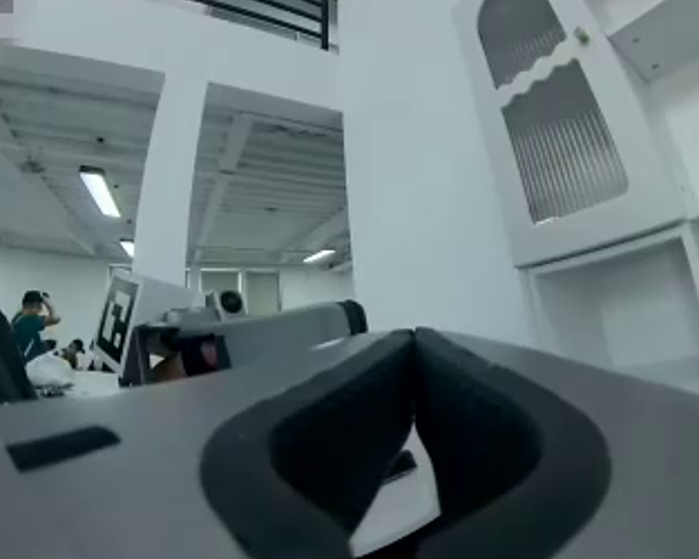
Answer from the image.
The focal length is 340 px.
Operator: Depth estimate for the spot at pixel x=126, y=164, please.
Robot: 2566mm or so.
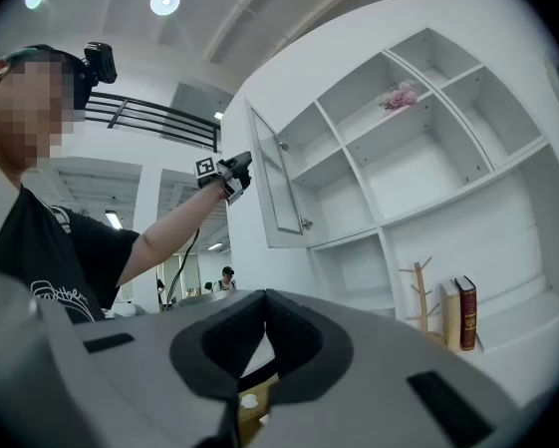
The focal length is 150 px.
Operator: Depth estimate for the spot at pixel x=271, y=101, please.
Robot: 1183mm or so.
